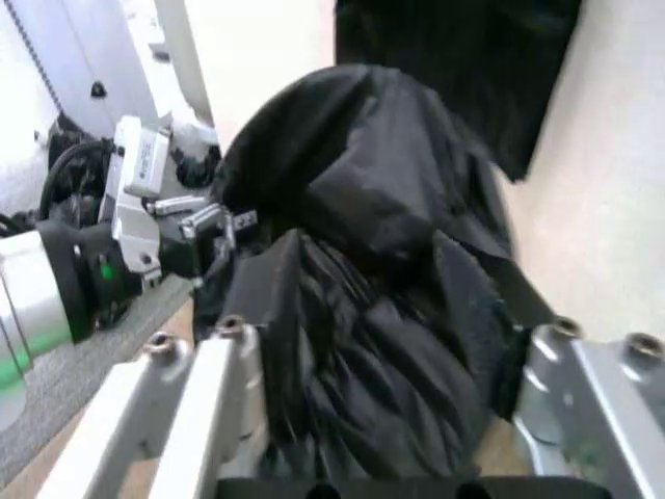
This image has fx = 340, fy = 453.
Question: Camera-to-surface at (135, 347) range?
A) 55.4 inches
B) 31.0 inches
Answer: B)

